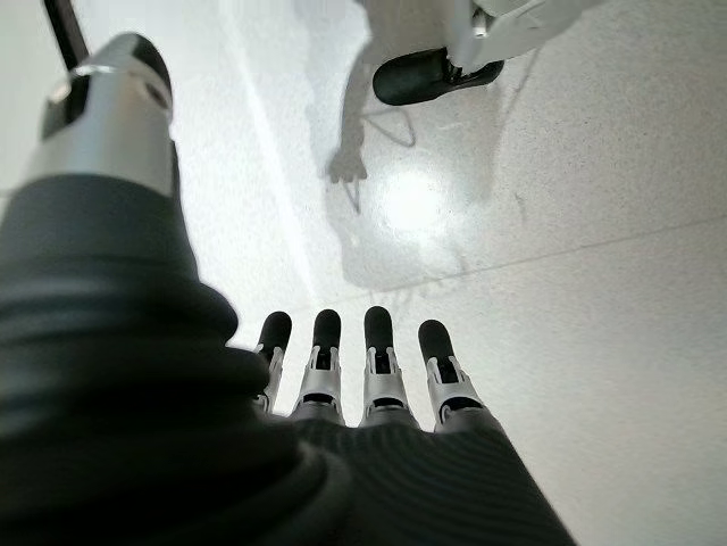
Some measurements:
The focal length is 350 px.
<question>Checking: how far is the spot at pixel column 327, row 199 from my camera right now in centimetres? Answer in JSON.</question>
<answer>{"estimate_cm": 58.9}</answer>
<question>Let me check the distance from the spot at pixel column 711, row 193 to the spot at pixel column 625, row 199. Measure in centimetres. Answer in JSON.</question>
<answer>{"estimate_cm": 12.4}</answer>
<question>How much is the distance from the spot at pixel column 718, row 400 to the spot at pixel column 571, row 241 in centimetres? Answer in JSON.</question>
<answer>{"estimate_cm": 38.5}</answer>
